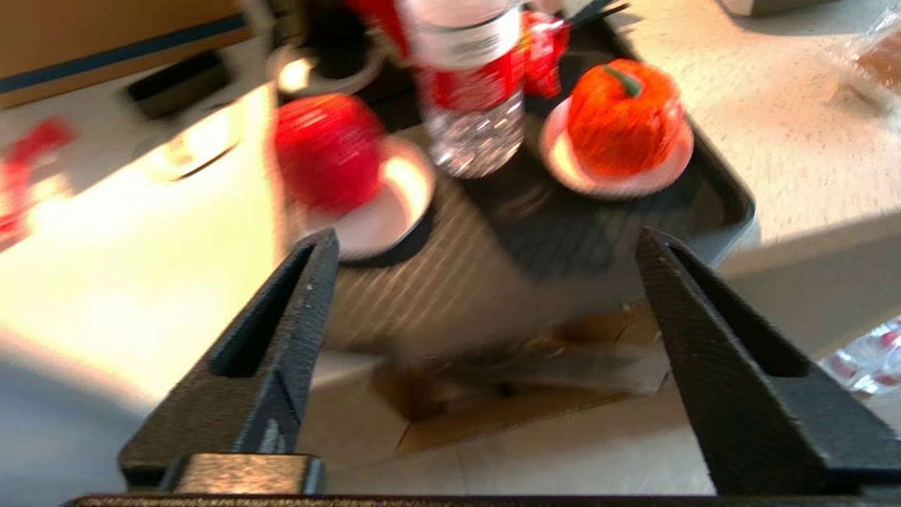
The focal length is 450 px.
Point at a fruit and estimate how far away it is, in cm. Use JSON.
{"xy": [311, 152], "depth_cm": 28.5}
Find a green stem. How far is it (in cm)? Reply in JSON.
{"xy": [630, 83], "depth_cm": 29.5}
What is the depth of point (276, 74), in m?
0.445
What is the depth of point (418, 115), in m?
0.400
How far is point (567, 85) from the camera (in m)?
0.382
